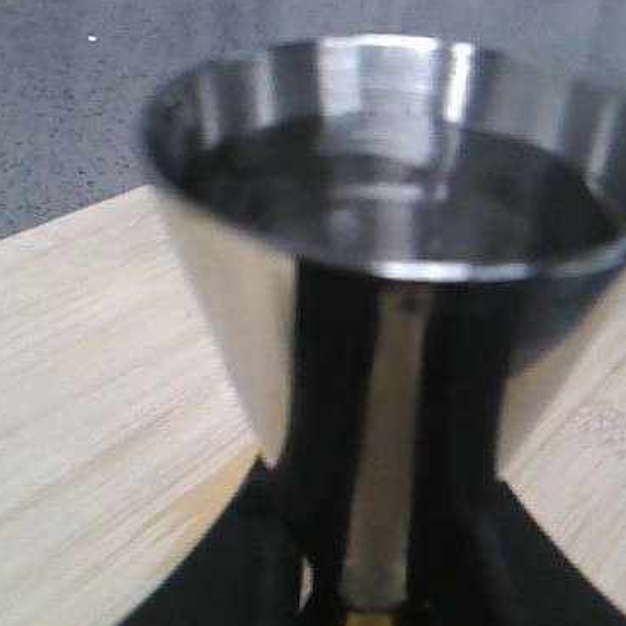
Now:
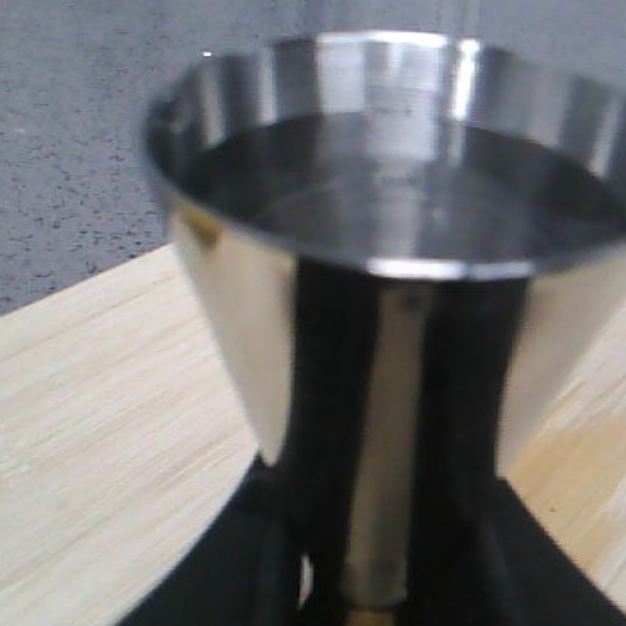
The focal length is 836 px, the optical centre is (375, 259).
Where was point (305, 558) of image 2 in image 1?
on the gripper
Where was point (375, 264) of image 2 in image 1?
moved
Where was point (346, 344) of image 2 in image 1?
on the gripper
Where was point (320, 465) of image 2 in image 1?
on the gripper
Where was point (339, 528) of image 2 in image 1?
on the gripper
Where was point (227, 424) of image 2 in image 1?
[13, 423]
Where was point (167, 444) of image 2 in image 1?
out of view
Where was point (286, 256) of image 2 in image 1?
moved
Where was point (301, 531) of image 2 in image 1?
on the gripper
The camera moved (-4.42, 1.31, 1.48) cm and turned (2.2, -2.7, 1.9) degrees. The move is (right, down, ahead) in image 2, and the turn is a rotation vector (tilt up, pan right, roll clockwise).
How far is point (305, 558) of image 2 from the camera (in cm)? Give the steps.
In image 1: it moves with the camera, so can't triangulate
Estimated depth ≈ 8.8 cm
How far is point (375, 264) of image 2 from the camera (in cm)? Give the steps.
In image 1: it moved, so can't triangulate
Estimated depth ≈ 6.0 cm
